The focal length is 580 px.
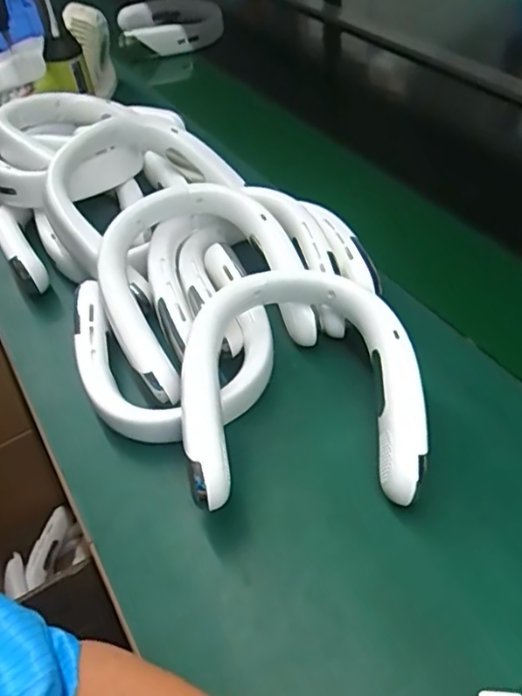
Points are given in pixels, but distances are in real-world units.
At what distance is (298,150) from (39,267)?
3.182 ft

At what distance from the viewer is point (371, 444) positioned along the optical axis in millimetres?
494

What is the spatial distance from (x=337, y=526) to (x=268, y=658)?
106mm

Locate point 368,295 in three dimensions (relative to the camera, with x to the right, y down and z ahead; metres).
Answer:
(0.096, -0.047, 0.515)

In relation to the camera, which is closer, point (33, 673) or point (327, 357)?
point (33, 673)

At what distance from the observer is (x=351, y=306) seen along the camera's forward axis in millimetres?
526

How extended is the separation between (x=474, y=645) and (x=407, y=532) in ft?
0.279

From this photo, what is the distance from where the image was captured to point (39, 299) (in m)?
0.657

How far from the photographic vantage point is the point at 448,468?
18.84 inches

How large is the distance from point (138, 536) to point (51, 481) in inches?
24.84

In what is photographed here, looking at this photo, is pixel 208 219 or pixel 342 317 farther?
pixel 208 219

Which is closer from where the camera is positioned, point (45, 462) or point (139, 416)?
point (139, 416)

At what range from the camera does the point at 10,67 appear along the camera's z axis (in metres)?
0.996

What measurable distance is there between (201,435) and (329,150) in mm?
1141

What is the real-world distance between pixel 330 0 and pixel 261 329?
5.471ft

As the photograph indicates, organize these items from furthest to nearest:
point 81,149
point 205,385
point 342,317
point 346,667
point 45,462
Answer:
1. point 45,462
2. point 81,149
3. point 342,317
4. point 205,385
5. point 346,667

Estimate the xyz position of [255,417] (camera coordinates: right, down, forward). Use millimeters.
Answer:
(-5, 64, 535)

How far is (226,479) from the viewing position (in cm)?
43.8

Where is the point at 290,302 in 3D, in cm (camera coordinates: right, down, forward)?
(2.8, -4.3, 54.7)

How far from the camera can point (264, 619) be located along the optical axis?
0.417 meters

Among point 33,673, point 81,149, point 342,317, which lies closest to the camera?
point 33,673

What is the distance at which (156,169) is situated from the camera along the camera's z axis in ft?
2.562

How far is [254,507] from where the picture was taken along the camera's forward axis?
1.560 ft
